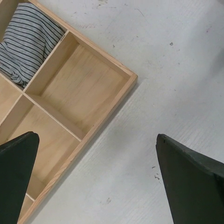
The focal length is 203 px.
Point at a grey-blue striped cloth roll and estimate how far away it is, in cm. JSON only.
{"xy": [25, 42], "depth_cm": 28.3}
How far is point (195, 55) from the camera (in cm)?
29.4
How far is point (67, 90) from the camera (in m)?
0.320
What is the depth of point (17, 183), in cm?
11.6
